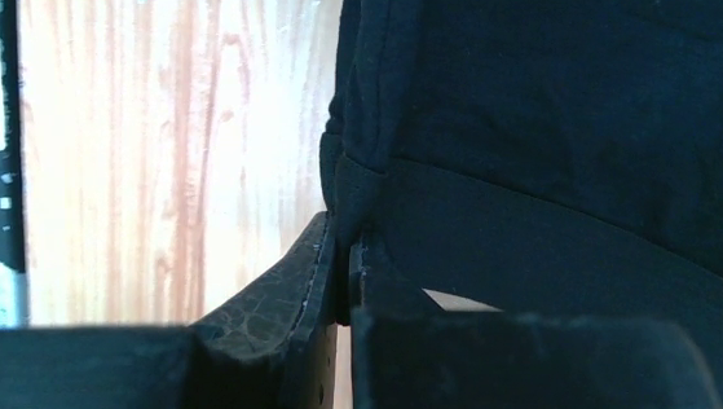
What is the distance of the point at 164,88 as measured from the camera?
0.181 meters

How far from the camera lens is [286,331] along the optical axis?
0.077 meters

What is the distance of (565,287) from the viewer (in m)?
0.158

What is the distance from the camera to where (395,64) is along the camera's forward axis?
0.131 meters

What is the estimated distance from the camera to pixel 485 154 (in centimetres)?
14.6

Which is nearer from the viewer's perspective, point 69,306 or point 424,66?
point 424,66

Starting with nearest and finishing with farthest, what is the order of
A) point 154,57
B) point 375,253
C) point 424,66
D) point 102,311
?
1. point 375,253
2. point 424,66
3. point 154,57
4. point 102,311

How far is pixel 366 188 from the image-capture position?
0.447 ft

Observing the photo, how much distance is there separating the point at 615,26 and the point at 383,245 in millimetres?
79

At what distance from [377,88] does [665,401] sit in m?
0.108

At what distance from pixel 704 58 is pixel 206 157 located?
14.9cm

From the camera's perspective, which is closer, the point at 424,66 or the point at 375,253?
the point at 375,253

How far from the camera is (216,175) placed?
0.188 m

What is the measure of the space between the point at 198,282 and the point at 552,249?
123mm

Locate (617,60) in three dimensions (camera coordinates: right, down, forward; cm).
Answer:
(6.4, -3.6, 13.6)

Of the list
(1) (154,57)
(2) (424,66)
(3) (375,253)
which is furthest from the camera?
(1) (154,57)

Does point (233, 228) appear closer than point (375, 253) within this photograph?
No

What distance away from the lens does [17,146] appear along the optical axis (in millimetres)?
197

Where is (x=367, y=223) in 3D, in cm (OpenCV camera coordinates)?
(0.2, 0.4, 13.9)

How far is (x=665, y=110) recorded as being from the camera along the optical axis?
0.138 m

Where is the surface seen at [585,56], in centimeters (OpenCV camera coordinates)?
(5.6, -3.7, 13.6)

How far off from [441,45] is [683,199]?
3.01 inches
